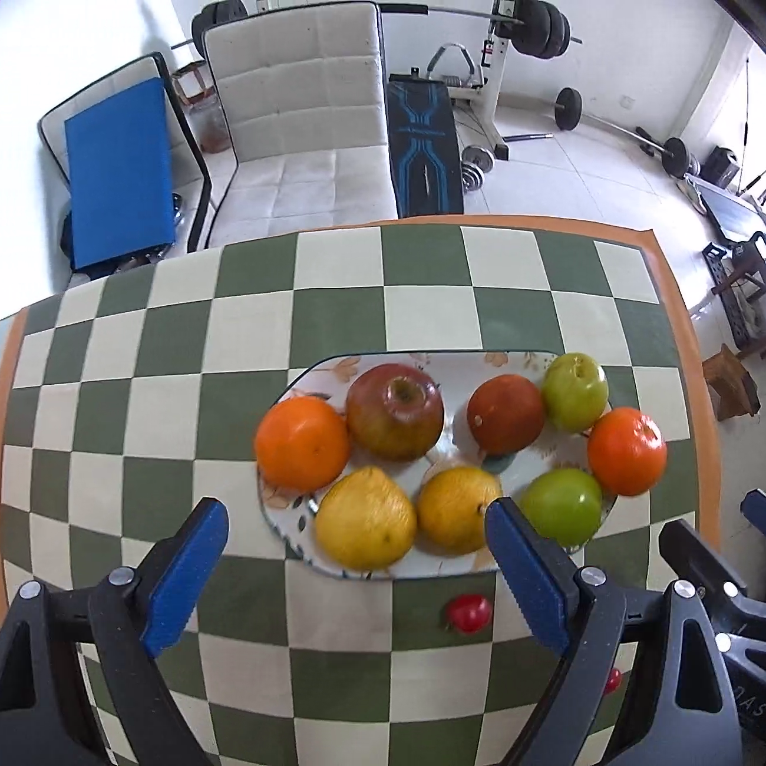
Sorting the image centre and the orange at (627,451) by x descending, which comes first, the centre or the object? the object
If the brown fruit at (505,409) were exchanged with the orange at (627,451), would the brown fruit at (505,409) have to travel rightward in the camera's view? yes
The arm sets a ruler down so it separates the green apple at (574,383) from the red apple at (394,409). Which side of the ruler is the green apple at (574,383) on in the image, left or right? right
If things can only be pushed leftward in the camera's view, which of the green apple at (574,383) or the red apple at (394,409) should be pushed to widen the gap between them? the red apple
